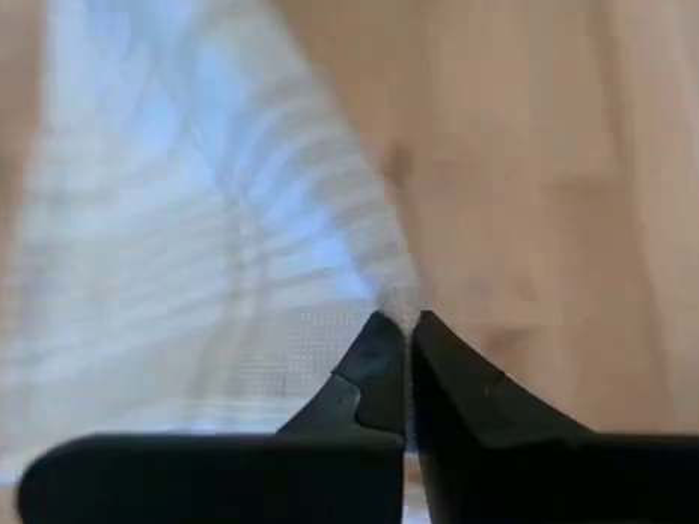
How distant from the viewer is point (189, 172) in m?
0.293

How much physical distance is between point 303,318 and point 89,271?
13.2cm

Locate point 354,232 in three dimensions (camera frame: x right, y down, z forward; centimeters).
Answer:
(0.3, -1.6, 27.2)

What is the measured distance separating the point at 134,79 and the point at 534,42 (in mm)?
250

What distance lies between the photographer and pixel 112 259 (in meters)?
0.287

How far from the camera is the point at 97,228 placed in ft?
0.959

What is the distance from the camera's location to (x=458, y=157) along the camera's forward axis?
28.1 cm

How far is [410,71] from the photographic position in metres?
0.297

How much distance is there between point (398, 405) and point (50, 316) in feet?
0.923

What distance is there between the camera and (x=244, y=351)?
0.856 ft

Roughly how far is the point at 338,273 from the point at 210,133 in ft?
0.388

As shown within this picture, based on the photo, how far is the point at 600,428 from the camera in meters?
0.241

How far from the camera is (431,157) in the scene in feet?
0.928

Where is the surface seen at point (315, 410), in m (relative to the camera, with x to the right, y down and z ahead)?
(-0.004, 0.019, 0.064)

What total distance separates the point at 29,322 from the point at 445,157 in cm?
25.8

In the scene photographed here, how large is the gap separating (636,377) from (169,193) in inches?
10.85

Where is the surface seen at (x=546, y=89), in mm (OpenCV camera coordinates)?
(116, -102, 286)

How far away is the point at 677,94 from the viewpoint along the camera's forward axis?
0.908 ft
